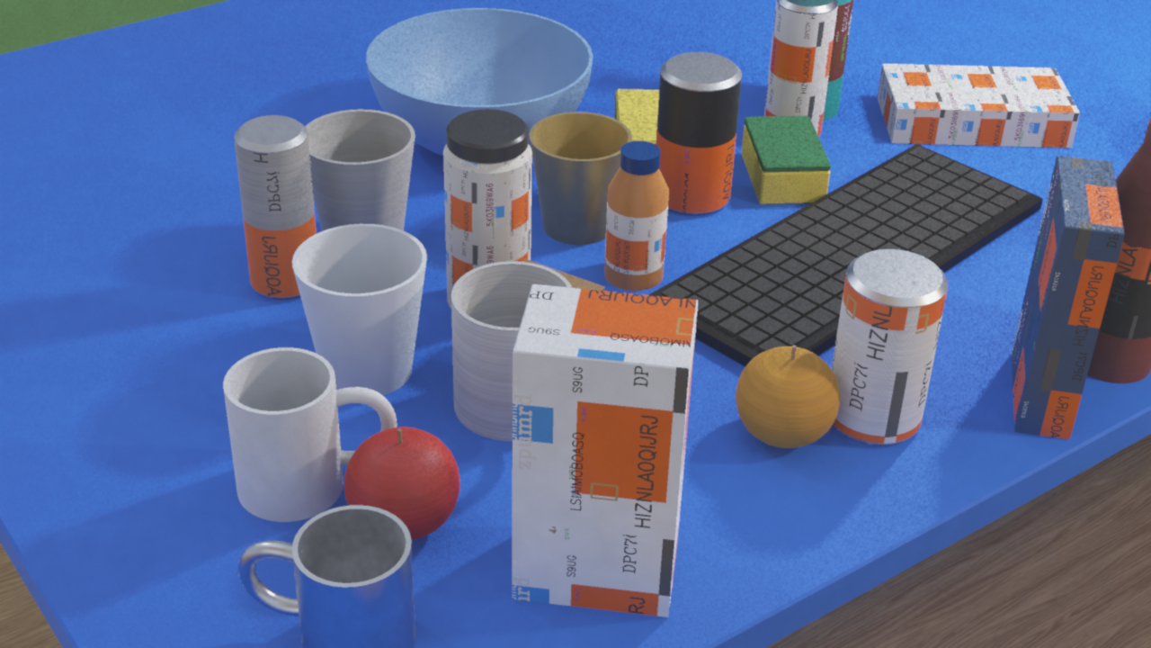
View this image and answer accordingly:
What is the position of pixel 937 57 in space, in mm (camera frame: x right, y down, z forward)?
(365, -269, 1578)

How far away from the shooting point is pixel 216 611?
0.93m

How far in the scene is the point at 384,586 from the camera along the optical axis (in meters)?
0.85

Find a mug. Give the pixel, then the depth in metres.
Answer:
[343,559], 0.916 metres

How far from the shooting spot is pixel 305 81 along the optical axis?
4.917 feet

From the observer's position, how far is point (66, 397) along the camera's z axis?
1093 millimetres

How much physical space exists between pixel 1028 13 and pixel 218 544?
109.5 cm

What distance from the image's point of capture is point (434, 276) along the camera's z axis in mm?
1229

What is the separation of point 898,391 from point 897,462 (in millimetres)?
52

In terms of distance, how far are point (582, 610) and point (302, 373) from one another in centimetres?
23.8

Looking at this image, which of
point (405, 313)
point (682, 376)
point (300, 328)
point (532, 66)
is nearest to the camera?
point (682, 376)

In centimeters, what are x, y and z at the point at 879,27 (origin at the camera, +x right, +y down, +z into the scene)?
(31.7, -30.9, 163.4)

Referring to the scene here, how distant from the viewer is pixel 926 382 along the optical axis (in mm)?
1054

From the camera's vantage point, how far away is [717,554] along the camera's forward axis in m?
0.98

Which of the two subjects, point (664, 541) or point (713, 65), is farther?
point (713, 65)

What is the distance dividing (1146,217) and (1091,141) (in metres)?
0.40

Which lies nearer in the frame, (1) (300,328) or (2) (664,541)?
(2) (664,541)

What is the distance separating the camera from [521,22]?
1.45 m
